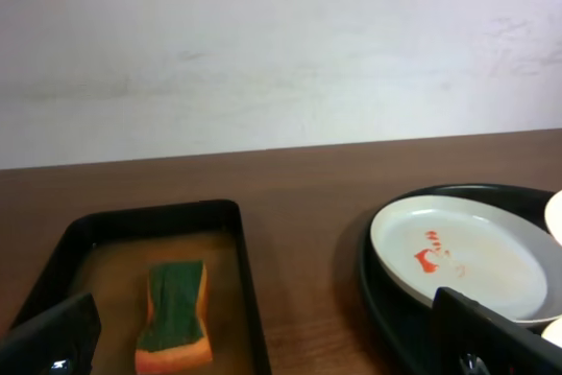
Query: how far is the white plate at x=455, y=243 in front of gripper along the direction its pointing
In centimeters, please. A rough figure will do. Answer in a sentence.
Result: In the gripper's forward direction, the gap from the tips to the white plate at x=455, y=243 measures 24cm.
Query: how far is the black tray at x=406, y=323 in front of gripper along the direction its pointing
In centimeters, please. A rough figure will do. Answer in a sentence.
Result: In the gripper's forward direction, the gap from the tips to the black tray at x=406, y=323 measures 14cm.
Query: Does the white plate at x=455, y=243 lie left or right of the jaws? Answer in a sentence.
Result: The side of the gripper that the white plate at x=455, y=243 is on is the right.
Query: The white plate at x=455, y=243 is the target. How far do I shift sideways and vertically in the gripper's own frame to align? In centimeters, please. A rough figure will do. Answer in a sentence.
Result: The alignment correction needed for the white plate at x=455, y=243 in the gripper's own frame is 21cm to the right and 15cm down.
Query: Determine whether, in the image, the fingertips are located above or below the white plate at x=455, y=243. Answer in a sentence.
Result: In the image, the fingertips are below the white plate at x=455, y=243.
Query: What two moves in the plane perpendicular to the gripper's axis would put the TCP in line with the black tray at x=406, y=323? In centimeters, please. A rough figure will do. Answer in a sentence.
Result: To center the black tray at x=406, y=323 on the tool axis, the gripper moves 12cm to the right and 15cm down.
